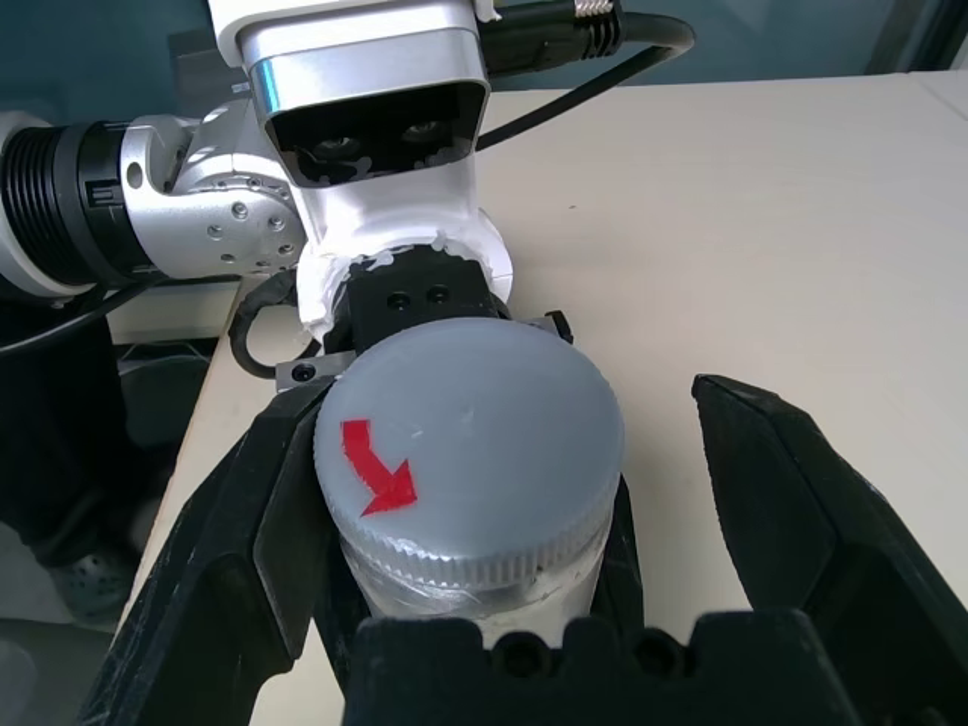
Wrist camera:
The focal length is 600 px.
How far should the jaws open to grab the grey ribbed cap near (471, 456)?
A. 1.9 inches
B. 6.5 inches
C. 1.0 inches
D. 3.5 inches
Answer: A
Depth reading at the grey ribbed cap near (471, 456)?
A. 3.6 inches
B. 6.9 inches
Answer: A
